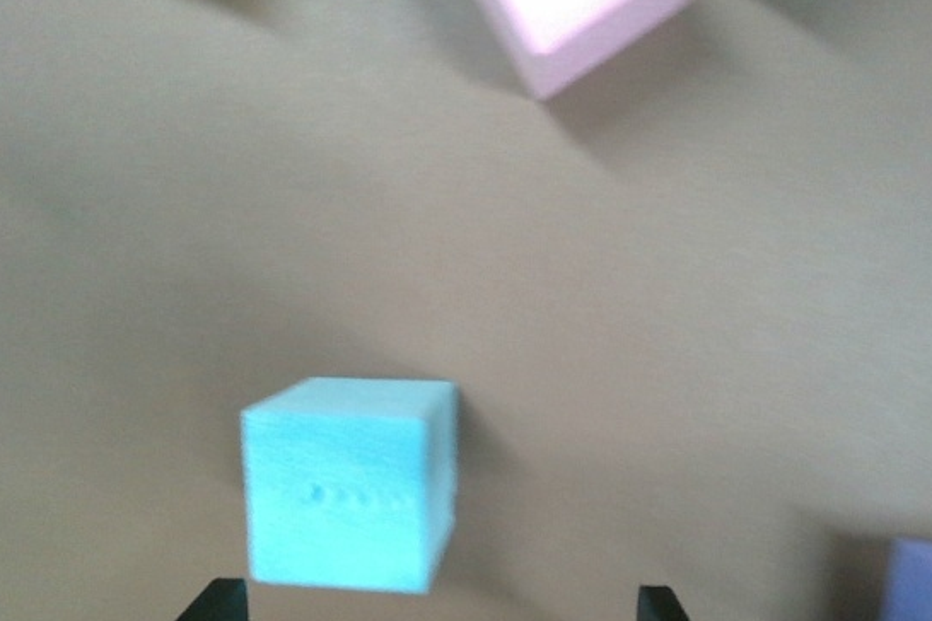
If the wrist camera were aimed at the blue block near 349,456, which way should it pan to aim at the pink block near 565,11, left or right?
right
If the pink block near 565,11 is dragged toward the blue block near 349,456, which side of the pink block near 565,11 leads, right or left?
left
